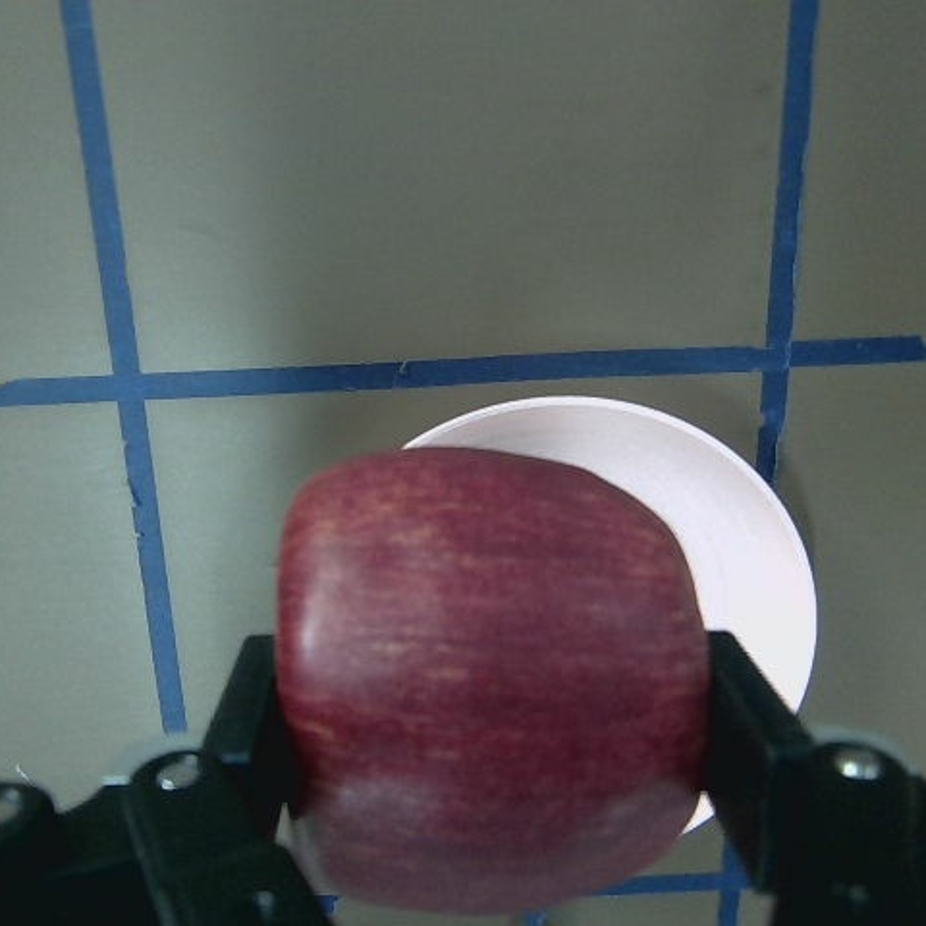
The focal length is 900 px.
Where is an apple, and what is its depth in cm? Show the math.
Pixel: (490, 647)
Edge pixels: (278, 680), (707, 680)
Size in pixels = 707 − 278 = 429 px
Physical size ≈ 6.4 cm
Depth = focal length × physical size ÷ size in pixels = 900 × 6.4 ÷ 429 = 13.4 cm
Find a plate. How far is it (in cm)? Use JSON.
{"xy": [739, 539], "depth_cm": 34.4}
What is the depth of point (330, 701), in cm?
12.5
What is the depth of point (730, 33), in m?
0.305
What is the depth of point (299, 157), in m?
0.313
